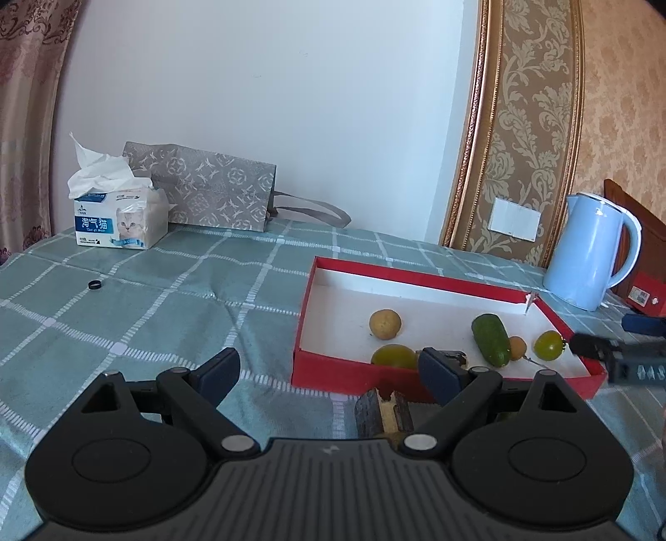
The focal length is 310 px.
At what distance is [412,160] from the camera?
30.28 inches

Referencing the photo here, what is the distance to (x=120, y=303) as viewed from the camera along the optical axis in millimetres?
255

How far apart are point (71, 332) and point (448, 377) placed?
283mm

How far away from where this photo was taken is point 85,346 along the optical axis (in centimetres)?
19.0

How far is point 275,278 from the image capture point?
0.37 meters

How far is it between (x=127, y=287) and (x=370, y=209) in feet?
2.14

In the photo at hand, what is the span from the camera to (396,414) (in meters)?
0.16

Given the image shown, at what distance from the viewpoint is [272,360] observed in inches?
9.21

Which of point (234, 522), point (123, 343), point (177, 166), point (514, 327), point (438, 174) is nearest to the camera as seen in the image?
point (234, 522)

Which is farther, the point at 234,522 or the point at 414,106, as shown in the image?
the point at 414,106

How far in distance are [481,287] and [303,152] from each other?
22.40 inches

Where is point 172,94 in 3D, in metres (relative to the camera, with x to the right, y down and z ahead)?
(-0.430, -0.498, 0.666)

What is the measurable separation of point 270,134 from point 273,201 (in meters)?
0.23

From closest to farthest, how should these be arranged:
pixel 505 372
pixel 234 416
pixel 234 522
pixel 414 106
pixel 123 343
pixel 234 522 → pixel 234 416 → pixel 123 343 → pixel 505 372 → pixel 414 106

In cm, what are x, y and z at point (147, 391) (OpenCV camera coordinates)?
(-5.7, 3.6, 8.0)

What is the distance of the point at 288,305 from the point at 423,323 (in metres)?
0.15

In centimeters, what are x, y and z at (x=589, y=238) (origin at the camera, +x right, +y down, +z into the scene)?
(52.9, -7.8, 46.6)

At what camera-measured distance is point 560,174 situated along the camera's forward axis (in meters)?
0.69

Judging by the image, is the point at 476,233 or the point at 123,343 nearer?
the point at 123,343

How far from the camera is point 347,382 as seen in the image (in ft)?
0.68

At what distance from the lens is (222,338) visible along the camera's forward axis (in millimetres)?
247

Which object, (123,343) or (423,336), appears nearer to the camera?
(123,343)

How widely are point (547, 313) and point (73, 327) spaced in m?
0.54
